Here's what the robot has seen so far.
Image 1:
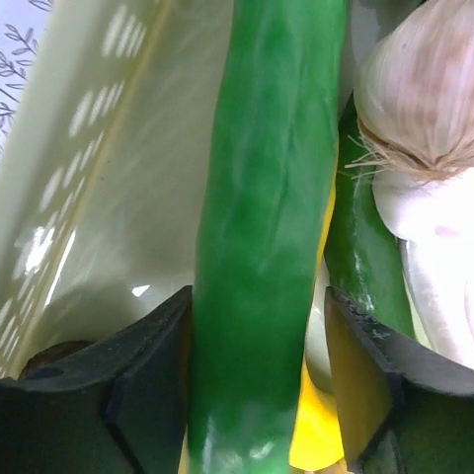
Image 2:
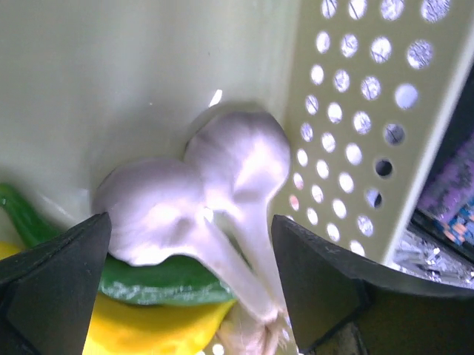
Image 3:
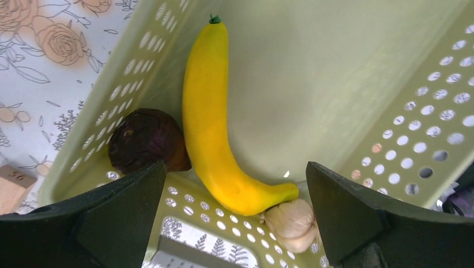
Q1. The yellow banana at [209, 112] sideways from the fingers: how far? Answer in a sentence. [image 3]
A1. Measured sideways from the fingers, the position of the yellow banana at [209, 112] is 0.7 inches left.

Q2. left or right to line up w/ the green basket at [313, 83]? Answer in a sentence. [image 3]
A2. Horizontally, the green basket at [313, 83] is offset from the gripper to the right.

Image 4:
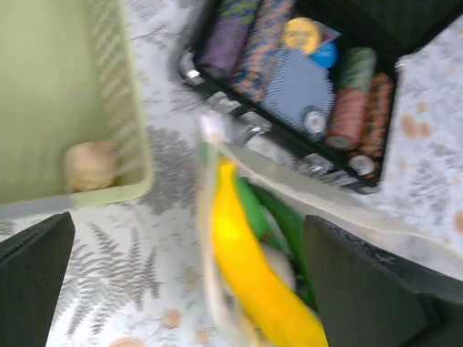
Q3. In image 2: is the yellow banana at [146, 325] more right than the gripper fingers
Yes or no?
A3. No

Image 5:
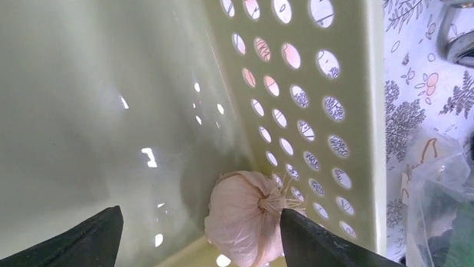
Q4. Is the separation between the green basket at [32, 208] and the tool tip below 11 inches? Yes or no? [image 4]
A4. Yes

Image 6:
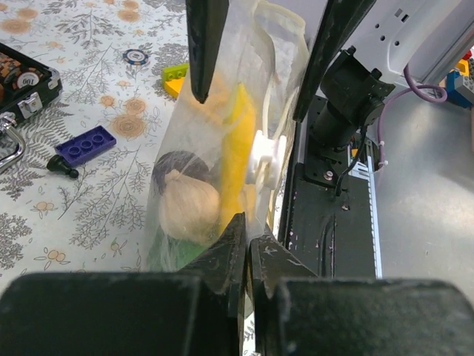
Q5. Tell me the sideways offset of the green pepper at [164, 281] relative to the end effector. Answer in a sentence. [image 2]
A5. The off-center distance of the green pepper at [164, 281] from the gripper centerline is 0.6 inches left.

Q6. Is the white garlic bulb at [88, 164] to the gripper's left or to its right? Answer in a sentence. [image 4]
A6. Measured against the claw, the white garlic bulb at [88, 164] lies left.

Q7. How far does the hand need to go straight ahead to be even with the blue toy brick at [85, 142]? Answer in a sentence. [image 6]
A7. The gripper's remaining advance to be level with the blue toy brick at [85, 142] is 8.3 inches.

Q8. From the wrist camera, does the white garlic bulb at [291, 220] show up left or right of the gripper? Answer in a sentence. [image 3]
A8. Compared with the jaws, the white garlic bulb at [291, 220] is off to the right.

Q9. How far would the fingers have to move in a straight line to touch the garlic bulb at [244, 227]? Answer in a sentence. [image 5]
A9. The straight-line distance between the gripper tips and the garlic bulb at [244, 227] is 0.8 inches.

